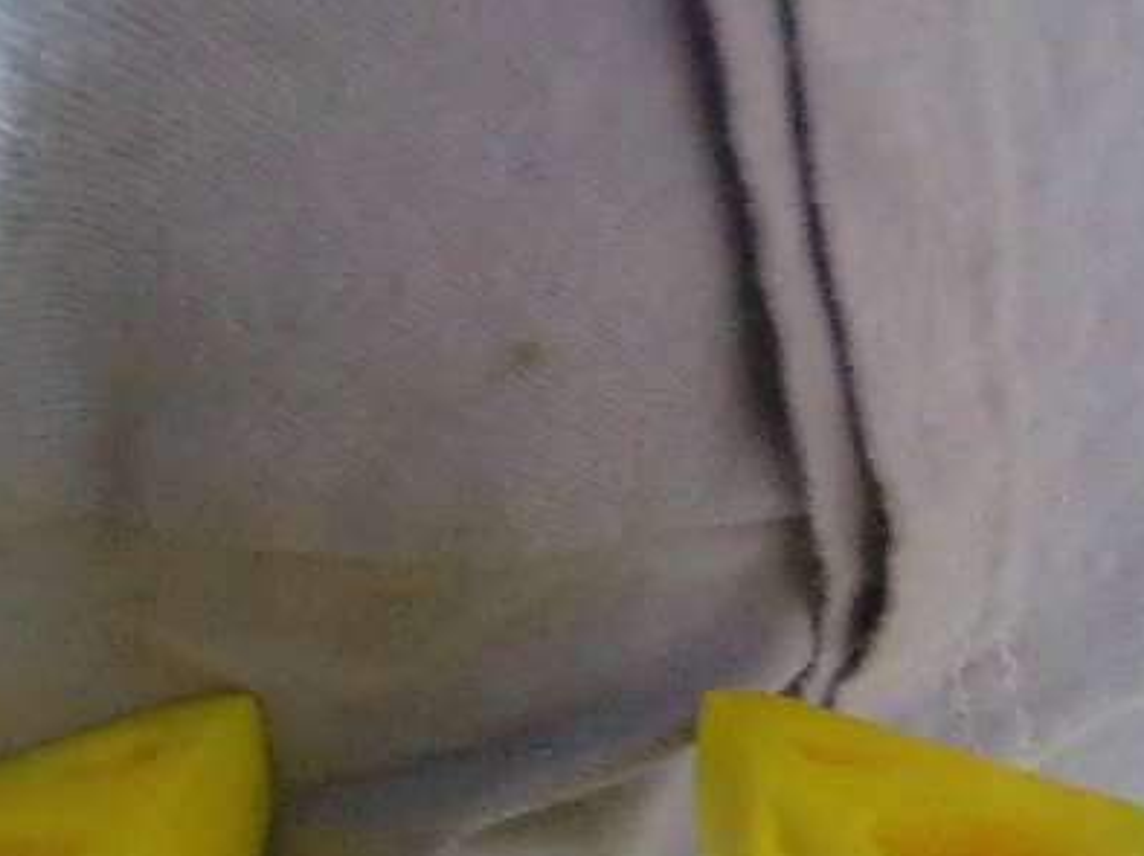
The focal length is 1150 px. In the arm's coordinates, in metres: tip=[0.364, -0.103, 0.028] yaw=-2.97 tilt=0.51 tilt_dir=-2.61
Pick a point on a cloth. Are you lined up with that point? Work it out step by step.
Cloth: pixel (344, 172)
Where the gripper would land: (441, 714)
Gap right in the picture ≈ -0.007 m
Gap up in the picture ≈ 0.047 m
Picture right, in the arm's axes = (cos(yaw), sin(yaw)) = (cos(-2.97), sin(-2.97)) = (-0.985, -0.171)
Picture up, in the arm's axes = (-sin(yaw), cos(yaw)) = (0.171, -0.985)
Move = gap right × picture right + gap up × picture up = -0.007 × (-0.985, -0.171) + 0.047 × (0.171, -0.985) = (0.015, -0.045) m
New position = tip + move = (0.364, -0.103) + (0.015, -0.045) = (0.379, -0.148) m
Length of the move = √(0.015² + (-0.045)²) = 0.047 m
Lined up (within 0.02 m)? 0.047 ≥ 0.02, so no
